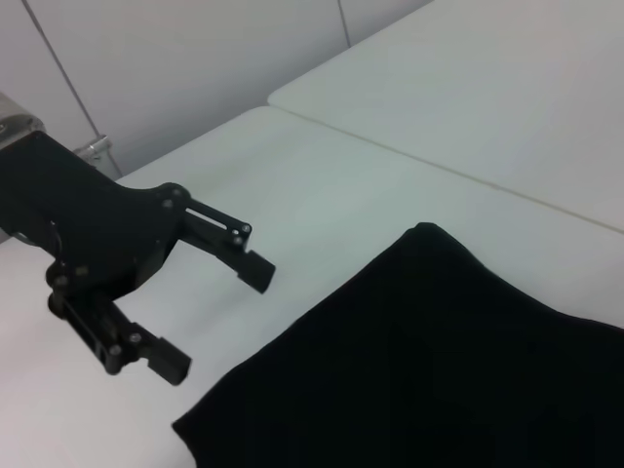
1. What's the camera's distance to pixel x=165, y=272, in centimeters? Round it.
54
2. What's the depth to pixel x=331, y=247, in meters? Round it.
0.50
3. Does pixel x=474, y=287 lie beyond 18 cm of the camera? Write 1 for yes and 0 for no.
1
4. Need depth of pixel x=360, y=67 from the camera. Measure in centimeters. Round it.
80
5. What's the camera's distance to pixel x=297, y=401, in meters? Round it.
0.36
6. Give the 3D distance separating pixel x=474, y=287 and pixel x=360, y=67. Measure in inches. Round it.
19
